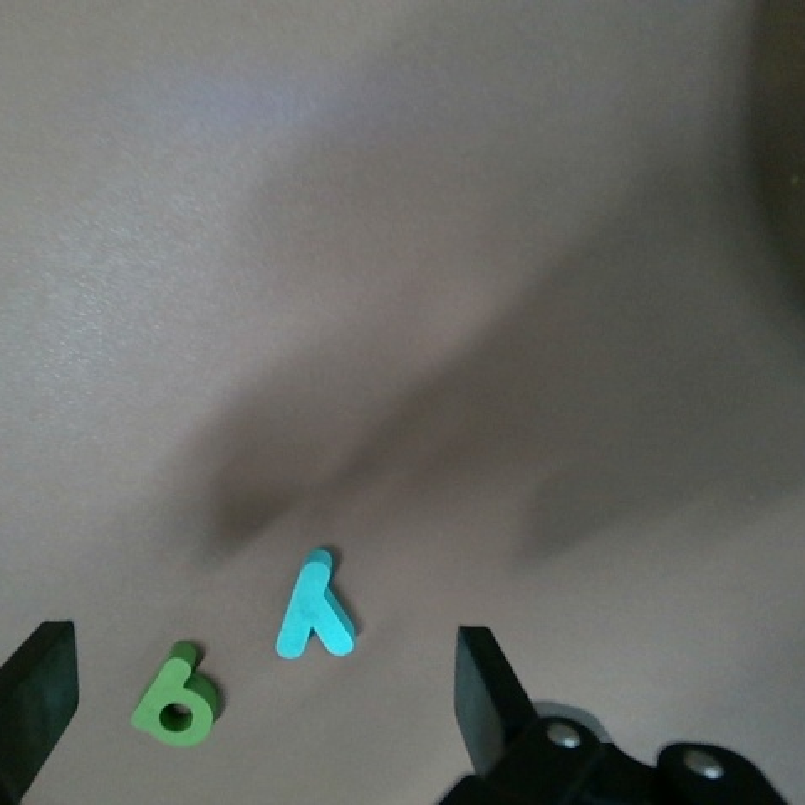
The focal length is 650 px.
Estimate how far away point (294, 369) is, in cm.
18.0
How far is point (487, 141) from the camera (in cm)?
16.0
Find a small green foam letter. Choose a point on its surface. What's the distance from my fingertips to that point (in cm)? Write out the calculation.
Where the fingertips would meet: pixel (271, 641), depth ~ 16.4 cm
Small green foam letter: pixel (178, 705), depth ~ 21.4 cm
Ahead = object depth - fingertip depth = 21.4 - 16.4 = 5.0 cm
Right of the fingertips ~ -3.4 cm
Down from the fingertips ~ 4.0 cm
Distance = sqrt(ahead**2 + right**2 + down**2) = sqrt(5.0**2 + (-3.4)**2 + 4.0**2) = 7.2 cm
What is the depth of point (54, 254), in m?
0.176
